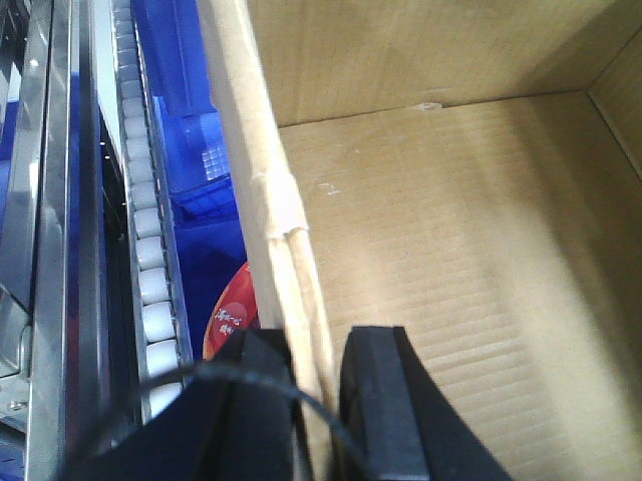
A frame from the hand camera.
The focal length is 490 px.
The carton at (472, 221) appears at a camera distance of 334 millimetres.
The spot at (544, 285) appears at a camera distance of 319 millimetres.
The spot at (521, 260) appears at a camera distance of 325 millimetres.
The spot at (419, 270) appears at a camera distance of 313 millimetres.
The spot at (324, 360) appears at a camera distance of 97 millimetres.
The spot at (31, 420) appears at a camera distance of 353 millimetres.
